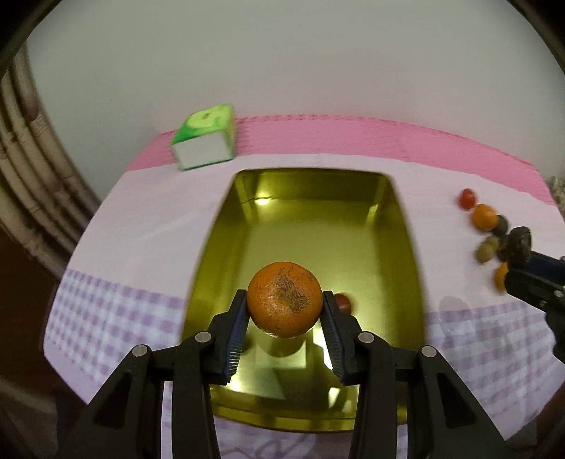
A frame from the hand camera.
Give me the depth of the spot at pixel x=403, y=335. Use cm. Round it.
16 cm
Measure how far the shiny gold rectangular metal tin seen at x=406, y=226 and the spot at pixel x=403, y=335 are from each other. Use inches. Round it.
4 in
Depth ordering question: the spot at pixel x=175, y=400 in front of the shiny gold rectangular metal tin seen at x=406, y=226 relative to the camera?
yes
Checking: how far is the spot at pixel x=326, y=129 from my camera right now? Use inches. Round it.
15 in
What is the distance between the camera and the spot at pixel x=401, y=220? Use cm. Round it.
18 cm
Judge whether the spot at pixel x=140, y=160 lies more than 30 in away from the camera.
no
